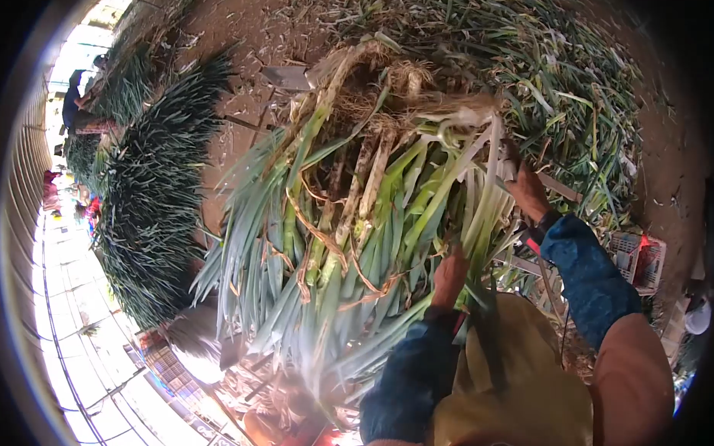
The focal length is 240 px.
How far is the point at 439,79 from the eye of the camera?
64.8cm

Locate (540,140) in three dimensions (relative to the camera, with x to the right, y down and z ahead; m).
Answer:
(0.886, -0.414, 0.838)

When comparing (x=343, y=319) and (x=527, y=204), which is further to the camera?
(x=343, y=319)

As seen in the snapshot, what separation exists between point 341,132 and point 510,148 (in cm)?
39.8

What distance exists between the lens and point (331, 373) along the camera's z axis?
638mm

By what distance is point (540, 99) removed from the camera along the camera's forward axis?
705 millimetres

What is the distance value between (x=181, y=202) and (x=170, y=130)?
19.92 inches

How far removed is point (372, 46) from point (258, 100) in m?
1.081

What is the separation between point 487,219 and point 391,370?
0.473 m

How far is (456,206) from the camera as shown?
63.9 cm

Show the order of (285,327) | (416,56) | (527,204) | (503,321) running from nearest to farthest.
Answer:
(527,204)
(503,321)
(285,327)
(416,56)

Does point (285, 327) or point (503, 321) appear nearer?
point (503, 321)

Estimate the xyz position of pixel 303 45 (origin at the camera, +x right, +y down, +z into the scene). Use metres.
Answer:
(-0.342, -1.117, 1.139)

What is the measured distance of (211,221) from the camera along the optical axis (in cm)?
147.8

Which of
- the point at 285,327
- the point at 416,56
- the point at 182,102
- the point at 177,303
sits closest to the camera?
the point at 285,327

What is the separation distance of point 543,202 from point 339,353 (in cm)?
65.2

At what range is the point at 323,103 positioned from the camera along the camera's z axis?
0.484m

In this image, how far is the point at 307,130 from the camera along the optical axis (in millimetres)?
488

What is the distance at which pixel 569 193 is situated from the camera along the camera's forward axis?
2.078 ft

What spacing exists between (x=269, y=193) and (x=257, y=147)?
47.0cm

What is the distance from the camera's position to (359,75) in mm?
534

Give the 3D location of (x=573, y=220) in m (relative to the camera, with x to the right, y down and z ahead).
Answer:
(0.333, -0.007, 0.248)
